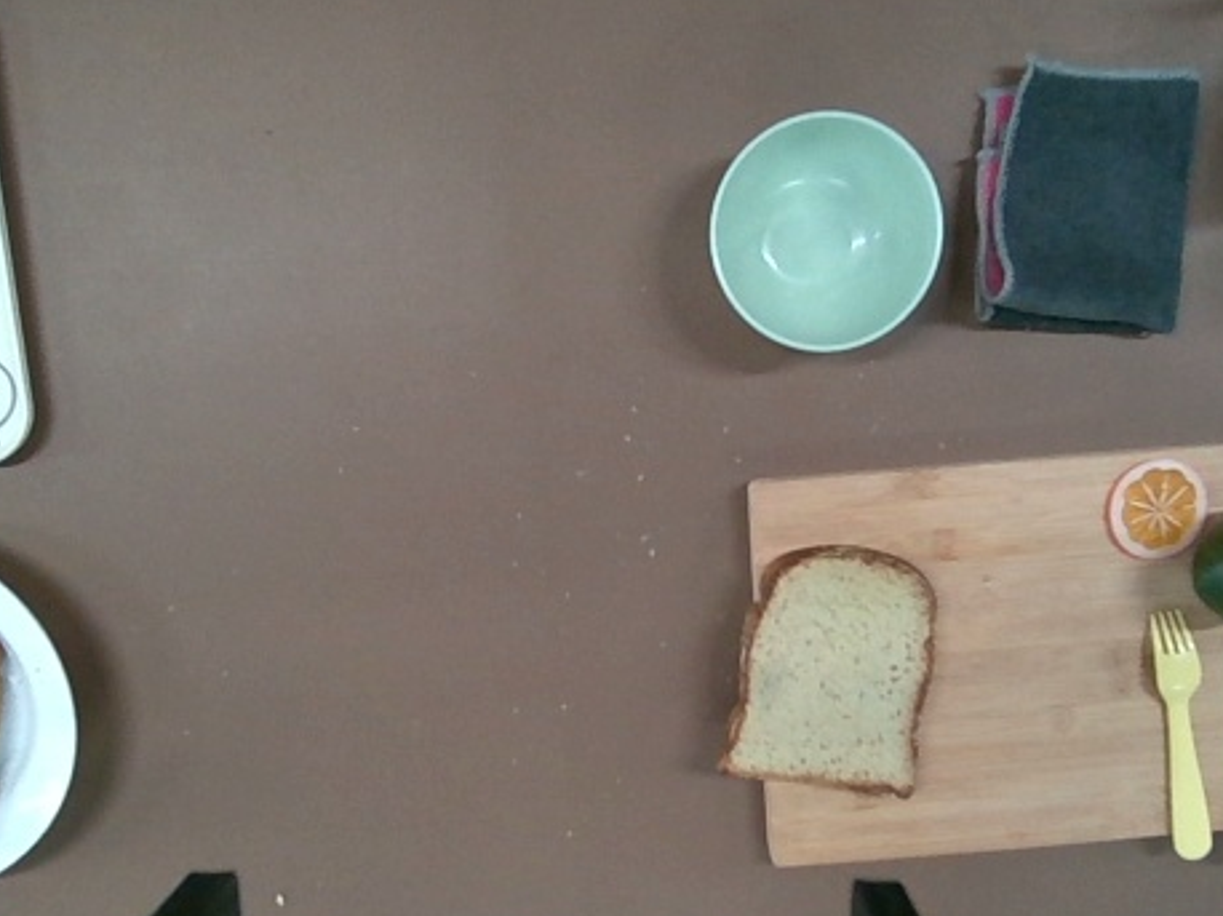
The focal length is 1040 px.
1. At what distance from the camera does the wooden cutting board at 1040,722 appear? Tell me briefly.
The distance between the lens and the wooden cutting board at 1040,722 is 616 millimetres.
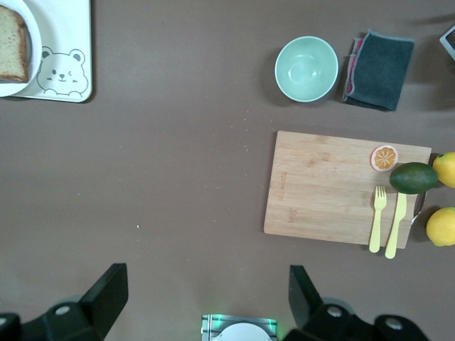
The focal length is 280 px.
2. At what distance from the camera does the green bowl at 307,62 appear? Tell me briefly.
The distance between the lens and the green bowl at 307,62 is 553 millimetres.
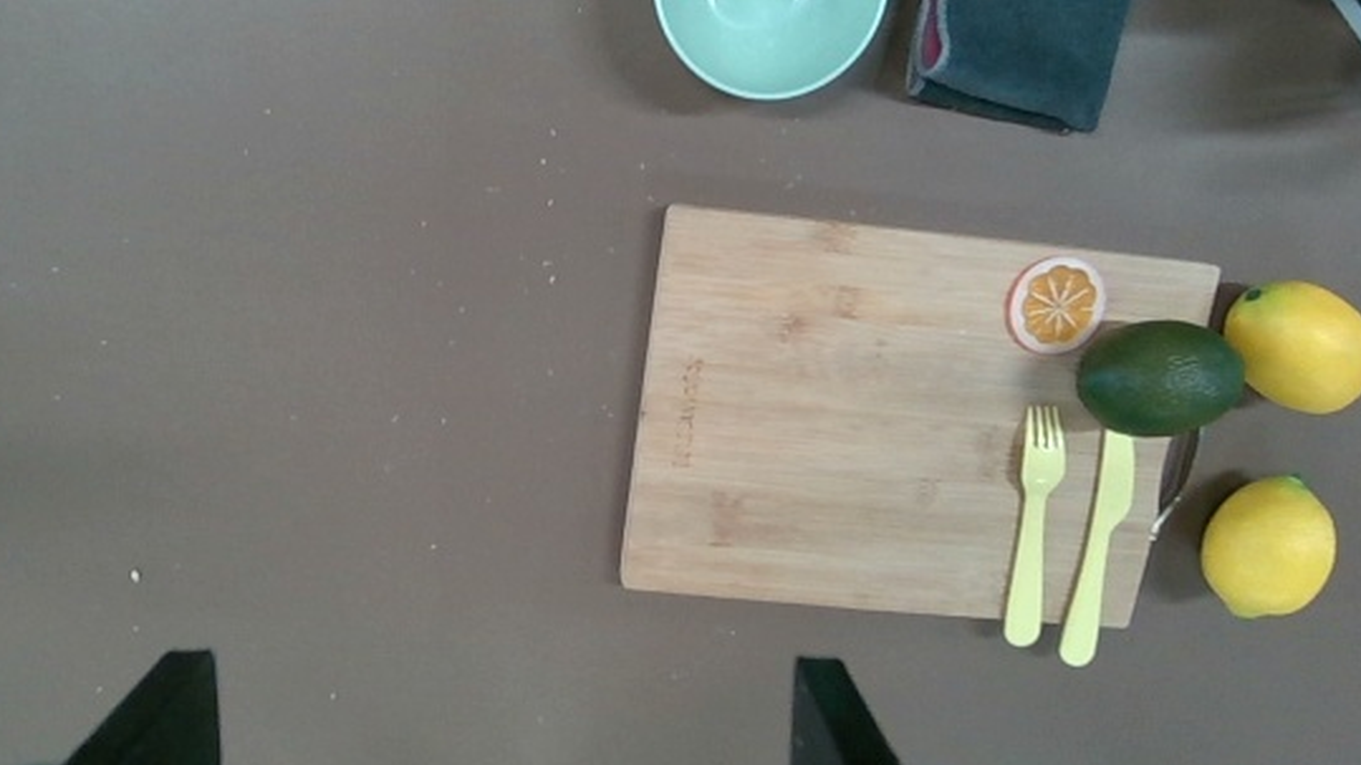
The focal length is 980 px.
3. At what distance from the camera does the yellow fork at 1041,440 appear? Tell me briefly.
The distance between the lens and the yellow fork at 1041,440 is 579 millimetres.
